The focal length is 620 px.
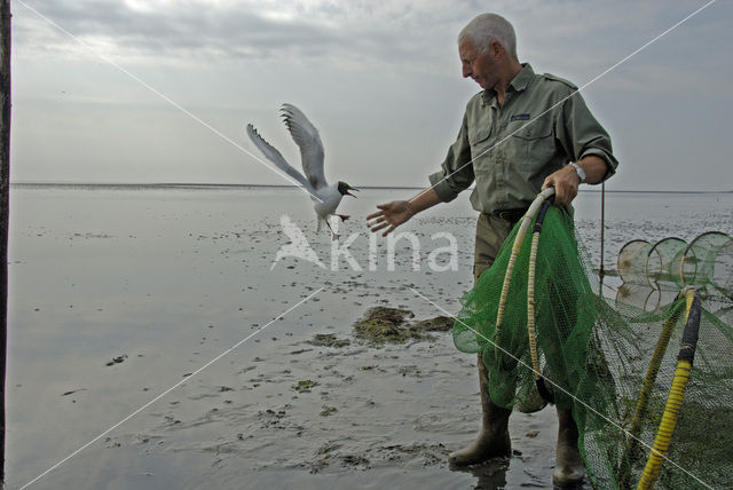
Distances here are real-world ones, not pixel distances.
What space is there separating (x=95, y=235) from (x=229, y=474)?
45.4 feet

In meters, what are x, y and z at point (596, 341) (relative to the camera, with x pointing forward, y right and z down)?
(3.27, 1.22, 0.51)

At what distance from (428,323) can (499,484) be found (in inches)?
154

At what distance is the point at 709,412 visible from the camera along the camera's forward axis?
9.39ft

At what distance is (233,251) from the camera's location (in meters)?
13.9

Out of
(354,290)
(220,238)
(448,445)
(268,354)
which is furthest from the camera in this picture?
(220,238)

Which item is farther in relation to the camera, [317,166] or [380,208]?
[317,166]

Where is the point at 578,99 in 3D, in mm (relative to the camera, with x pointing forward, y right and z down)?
(3639, 1253, -861)

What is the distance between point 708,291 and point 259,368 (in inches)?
207

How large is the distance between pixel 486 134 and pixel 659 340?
5.55 ft

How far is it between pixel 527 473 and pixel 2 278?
3.28m

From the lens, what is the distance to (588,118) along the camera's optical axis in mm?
3572

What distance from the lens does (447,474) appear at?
3.90 metres

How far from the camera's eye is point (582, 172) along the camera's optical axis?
11.0 ft

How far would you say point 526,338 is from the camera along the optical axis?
11.0ft

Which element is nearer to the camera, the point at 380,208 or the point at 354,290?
the point at 380,208

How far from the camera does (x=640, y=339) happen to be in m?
3.22

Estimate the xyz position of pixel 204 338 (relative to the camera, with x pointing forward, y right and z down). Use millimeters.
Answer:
(7012, -1842, 1061)

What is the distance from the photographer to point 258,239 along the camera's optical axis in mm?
16078

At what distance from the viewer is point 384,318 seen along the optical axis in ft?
25.8

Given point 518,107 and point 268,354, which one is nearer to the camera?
point 518,107

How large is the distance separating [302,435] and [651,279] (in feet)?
26.2

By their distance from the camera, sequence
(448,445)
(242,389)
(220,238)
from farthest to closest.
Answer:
(220,238) → (242,389) → (448,445)
